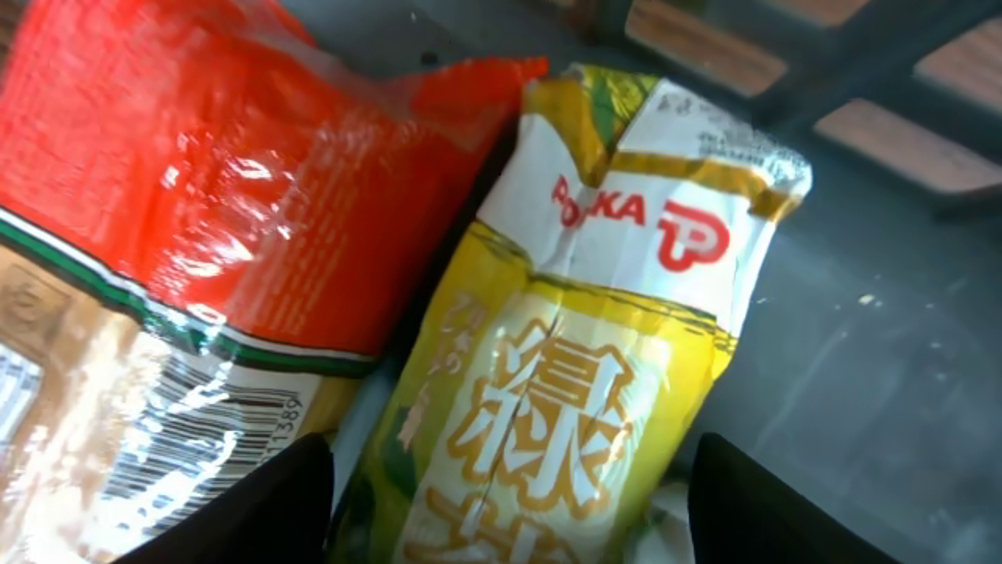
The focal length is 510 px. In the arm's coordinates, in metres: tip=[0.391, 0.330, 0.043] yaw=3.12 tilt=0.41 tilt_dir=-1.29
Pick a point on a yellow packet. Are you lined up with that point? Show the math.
Yellow packet: pixel (580, 392)
Where the gripper would land: (498, 463)
Error right in the picture: about 0.015 m
Error up in the picture: about 0.021 m
Picture right, in the arm's axes = (cos(yaw), sin(yaw)) = (cos(3.12), sin(3.12)) = (-1.000, 0.022)
Picture up, in the arm's axes = (-sin(yaw), cos(yaw)) = (-0.022, -1.000)
Move = error right * picture right + error up * picture up = 0.015 * (-1.000, 0.022) + 0.021 * (-0.022, -1.000) = (-0.015, -0.021) m
Goal = tip + move = (0.391, 0.330) + (-0.015, -0.021) = (0.376, 0.309) m
Distance to move = sqrt((-0.015)^2 + (-0.021)^2) = 0.026 m
Lined up (within 0.02 m)? 0.026 >= 0.02, so no
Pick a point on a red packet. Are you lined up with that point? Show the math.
Red packet: pixel (204, 204)
Where the gripper would land: (498, 463)
Error right in the picture: about -0.046 m
Error up in the picture: about 0.047 m
Picture right, in the arm's axes = (cos(yaw), sin(yaw)) = (cos(3.12), sin(3.12)) = (-1.000, 0.022)
Picture up, in the arm's axes = (-sin(yaw), cos(yaw)) = (-0.022, -1.000)
Move = error right * picture right + error up * picture up = -0.046 * (-1.000, 0.022) + 0.047 * (-0.022, -1.000) = (0.045, -0.048) m
Goal = tip + move = (0.391, 0.330) + (0.045, -0.048) = (0.436, 0.282) m
Distance to move = sqrt(0.045^2 + (-0.048)^2) = 0.066 m
Lined up (within 0.02 m)? 0.066 >= 0.02, so no
